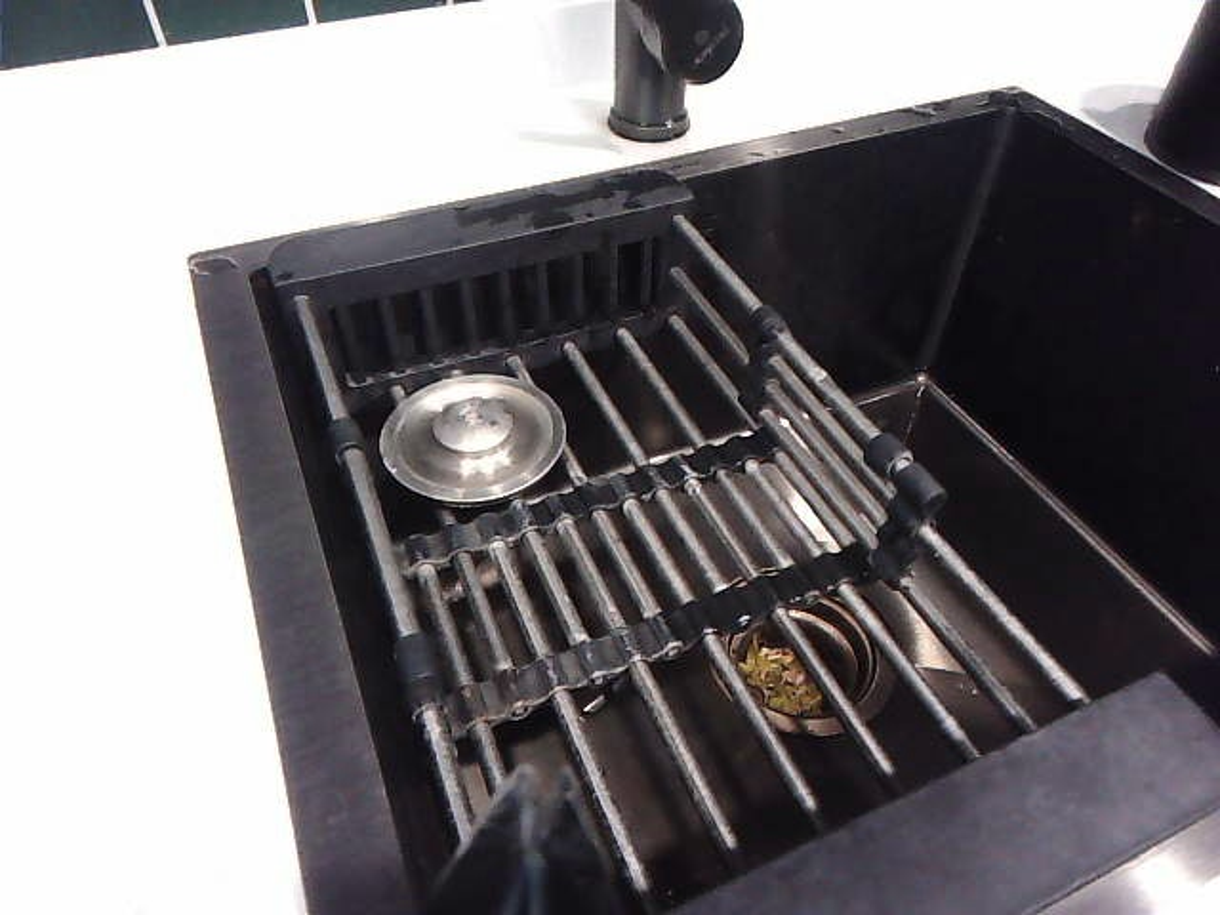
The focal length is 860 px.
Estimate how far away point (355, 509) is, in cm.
32.2
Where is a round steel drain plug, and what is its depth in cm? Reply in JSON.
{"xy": [467, 439], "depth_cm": 39.9}
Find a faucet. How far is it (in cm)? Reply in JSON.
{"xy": [671, 42], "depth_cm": 41.5}
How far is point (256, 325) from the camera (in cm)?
37.1
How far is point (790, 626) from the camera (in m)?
0.352
